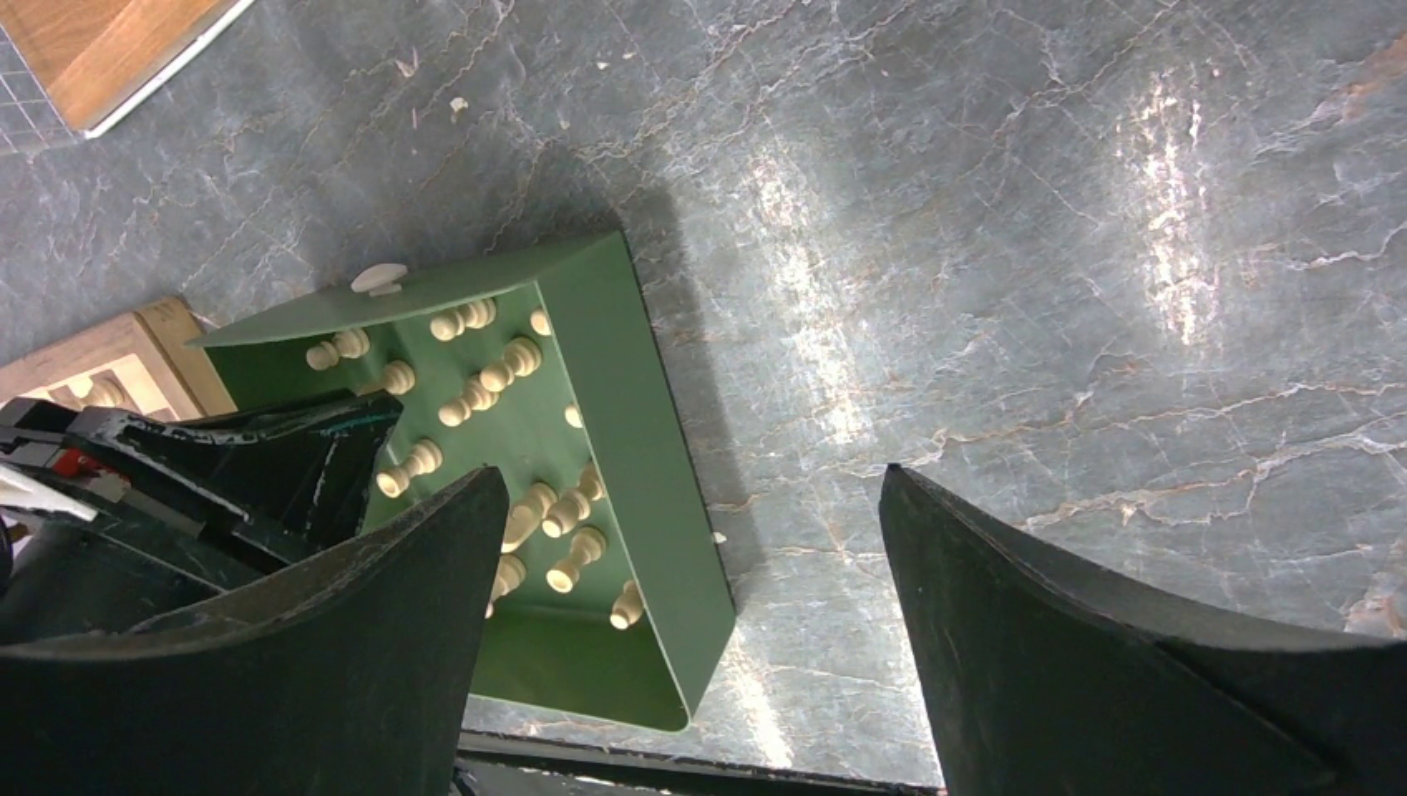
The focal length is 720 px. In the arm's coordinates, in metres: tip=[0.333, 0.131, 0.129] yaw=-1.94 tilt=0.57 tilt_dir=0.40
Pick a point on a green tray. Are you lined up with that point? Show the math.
Green tray: pixel (559, 662)
Going straight down, the gripper lands at: (834, 303)
Offset right in the image ~ -0.112 m
Offset up in the image ~ -0.191 m
Image right, in the arm's axes = (cos(yaw), sin(yaw)) = (cos(-1.94), sin(-1.94)) = (-0.361, -0.933)
Image up, in the arm's axes = (-sin(yaw), cos(yaw)) = (0.933, -0.361)
Move = offset right * image right + offset up * image up = -0.112 * (-0.361, -0.933) + (-0.191) * (0.933, -0.361) = (-0.138, 0.173) m
Target = tip + move = (0.333, 0.131) + (-0.138, 0.173) = (0.195, 0.304) m
Length of the move = sqrt((-0.138)**2 + 0.173**2) = 0.221 m
Lined up (within 0.02 m)? 0.221 >= 0.02, so no
